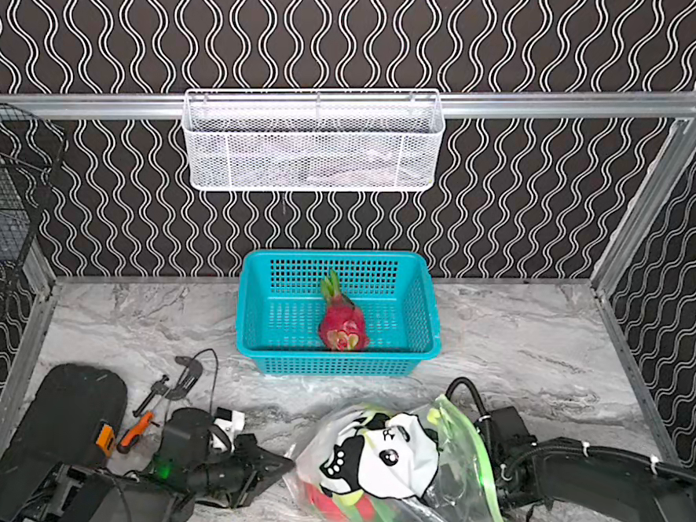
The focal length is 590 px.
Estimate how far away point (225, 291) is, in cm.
121.8
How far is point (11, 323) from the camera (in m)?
1.16
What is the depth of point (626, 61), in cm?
92.2
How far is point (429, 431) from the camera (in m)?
0.84
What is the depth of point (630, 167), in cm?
106.8
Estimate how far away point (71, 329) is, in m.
1.16
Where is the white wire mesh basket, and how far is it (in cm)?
(312, 143), 105.3 cm
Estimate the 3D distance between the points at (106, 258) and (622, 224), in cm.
104.6
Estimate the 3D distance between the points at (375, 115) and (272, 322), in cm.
43.1
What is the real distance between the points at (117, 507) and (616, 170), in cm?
103.2
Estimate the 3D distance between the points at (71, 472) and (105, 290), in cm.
73.6
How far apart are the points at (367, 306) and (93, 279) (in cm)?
58.4
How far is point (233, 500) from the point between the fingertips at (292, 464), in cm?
10.8
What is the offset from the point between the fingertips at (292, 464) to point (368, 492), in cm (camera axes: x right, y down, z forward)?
10.1, 1.3, -11.9
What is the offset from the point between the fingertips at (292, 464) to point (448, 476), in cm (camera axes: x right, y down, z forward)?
21.2, -0.7, -11.3
